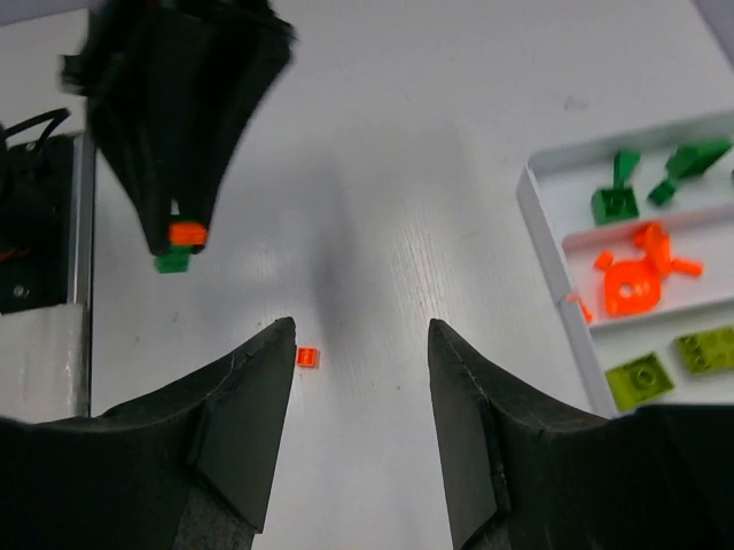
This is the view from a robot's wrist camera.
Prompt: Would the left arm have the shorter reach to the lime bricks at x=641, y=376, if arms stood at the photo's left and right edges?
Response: No

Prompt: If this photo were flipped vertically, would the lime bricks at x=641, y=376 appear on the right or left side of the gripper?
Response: Right

